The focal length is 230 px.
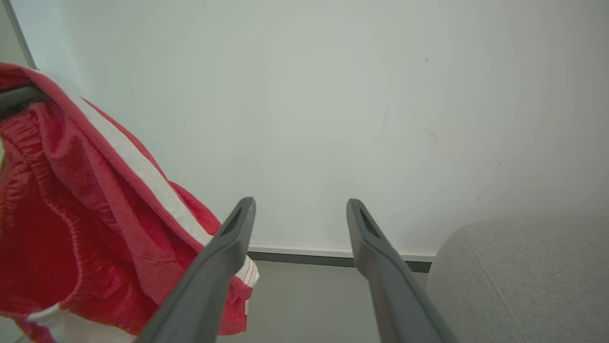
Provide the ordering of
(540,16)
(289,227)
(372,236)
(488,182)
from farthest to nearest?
1. (289,227)
2. (488,182)
3. (540,16)
4. (372,236)

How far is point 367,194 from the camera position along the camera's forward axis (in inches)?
25.63

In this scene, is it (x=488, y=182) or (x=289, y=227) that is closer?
(x=488, y=182)

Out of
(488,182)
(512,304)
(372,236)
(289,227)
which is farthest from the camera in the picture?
(289,227)

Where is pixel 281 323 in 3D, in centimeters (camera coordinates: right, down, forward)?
(-6.0, 36.5, 63.0)

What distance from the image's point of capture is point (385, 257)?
0.07 metres

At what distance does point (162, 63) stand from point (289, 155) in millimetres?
433

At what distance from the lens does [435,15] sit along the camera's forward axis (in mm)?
448

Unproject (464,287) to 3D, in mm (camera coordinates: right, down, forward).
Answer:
(228, 137, 321)

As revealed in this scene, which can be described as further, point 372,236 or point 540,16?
point 540,16

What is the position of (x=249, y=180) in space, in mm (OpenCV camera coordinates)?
(-170, -31, 723)

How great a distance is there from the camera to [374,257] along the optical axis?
0.251 feet

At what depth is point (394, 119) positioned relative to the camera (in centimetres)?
55.2

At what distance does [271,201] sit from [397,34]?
542mm

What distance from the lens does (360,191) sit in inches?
25.69

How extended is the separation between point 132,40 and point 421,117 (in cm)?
79.7

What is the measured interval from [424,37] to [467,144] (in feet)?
0.85

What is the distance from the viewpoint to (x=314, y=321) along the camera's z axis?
62.5 cm

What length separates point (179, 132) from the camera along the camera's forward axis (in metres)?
0.71

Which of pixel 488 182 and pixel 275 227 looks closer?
pixel 488 182

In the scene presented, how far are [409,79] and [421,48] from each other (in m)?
0.06

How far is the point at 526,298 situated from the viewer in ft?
0.81

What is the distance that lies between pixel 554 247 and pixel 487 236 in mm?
78
